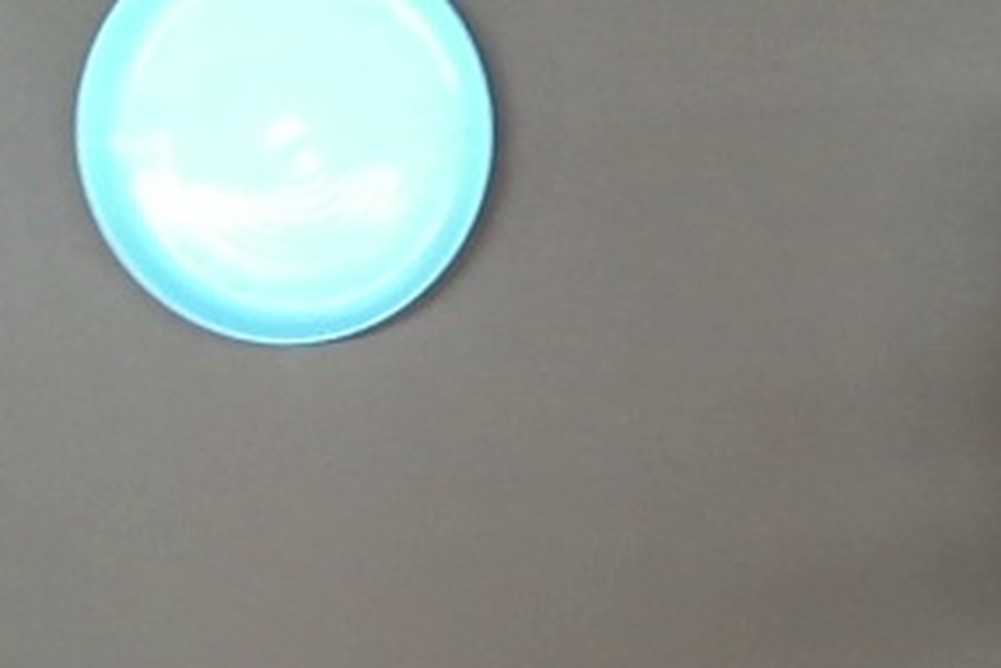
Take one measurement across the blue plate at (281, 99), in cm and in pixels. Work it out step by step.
Real size: about 18.7 cm
Edges: (78, 131), (491, 131)
Size in pixels = 491 - 78 = 413 px
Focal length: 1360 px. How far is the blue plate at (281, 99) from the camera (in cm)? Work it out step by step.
Depth = focal length * real size / size in pixels = 1360 * 18.7 / 413 = 61.6 cm
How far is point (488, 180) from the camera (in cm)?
62.0
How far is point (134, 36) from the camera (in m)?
0.604
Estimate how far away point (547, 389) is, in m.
0.633
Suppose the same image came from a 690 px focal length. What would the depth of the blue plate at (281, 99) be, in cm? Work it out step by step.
Depth = focal length * real size / size in pixels = 690 * 18.7 / 413 = 31.2 cm
